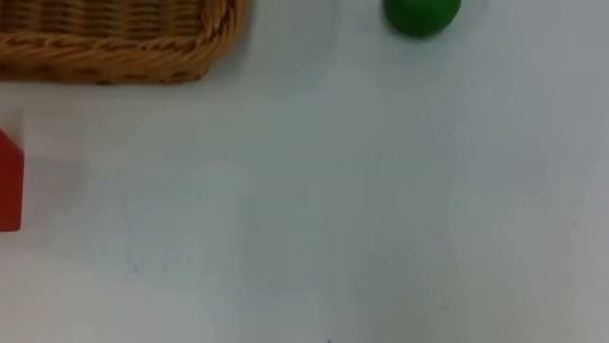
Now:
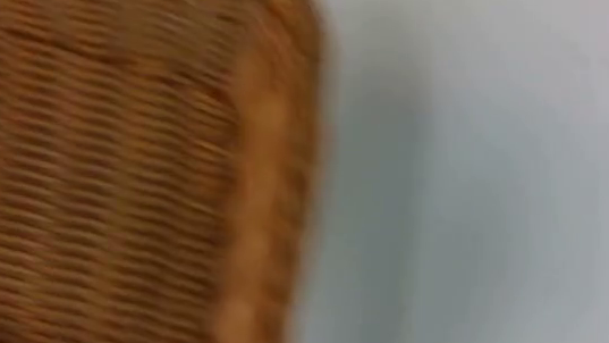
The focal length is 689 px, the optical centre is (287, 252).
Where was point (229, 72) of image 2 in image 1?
out of view
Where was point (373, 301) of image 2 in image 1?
[317, 4]
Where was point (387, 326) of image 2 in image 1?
[330, 18]
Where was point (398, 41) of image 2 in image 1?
out of view
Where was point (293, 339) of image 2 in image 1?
[265, 37]
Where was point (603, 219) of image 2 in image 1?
out of view
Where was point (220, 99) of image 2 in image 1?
out of view
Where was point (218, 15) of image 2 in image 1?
out of view
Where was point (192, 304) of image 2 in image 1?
[189, 12]
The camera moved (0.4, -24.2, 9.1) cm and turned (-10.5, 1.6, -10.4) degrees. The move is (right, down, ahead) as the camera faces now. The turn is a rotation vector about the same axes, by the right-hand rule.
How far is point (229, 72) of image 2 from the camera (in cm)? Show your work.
Same point in image 1: out of view, so can't triangulate
Depth by eye ≈ 28.3 cm
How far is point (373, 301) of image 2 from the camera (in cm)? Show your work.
Same point in image 1: (317, 4)
Lens distortion: small
Without the rotation = (317, 4) rotated by (10.5, -1.6, 10.4) degrees = (360, -140)
Disparity in y = -140 − 301 = -441 px
Pixels from centre = -140 − 252 = -392 px
Depth = (focal length × move down − pixels from centre × move ahead) ÷ disparity = (689 × (-24.2) − (-392) × 9.1) ÷ (-441) = (-16673.8 − (-3567.2)) ÷ (-441) = -13106.6 ÷ (-441) = 29.7 cm
